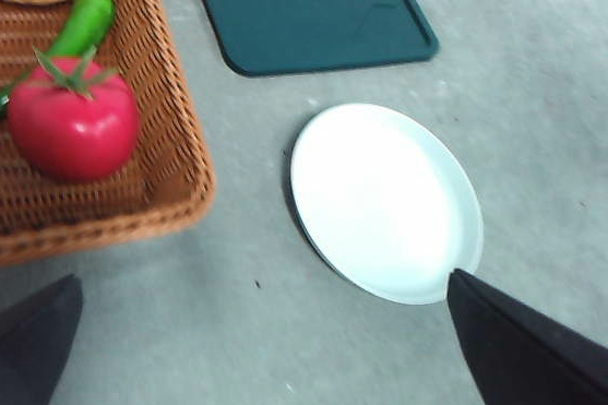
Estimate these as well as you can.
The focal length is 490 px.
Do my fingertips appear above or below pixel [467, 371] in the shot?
Above.
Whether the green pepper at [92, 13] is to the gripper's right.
No.
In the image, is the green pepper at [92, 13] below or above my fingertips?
Above.
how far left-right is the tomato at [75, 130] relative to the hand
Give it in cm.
11.3cm to the left.
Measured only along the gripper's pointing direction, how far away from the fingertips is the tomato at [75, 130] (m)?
0.176m.
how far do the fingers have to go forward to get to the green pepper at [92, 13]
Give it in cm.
29.4cm.
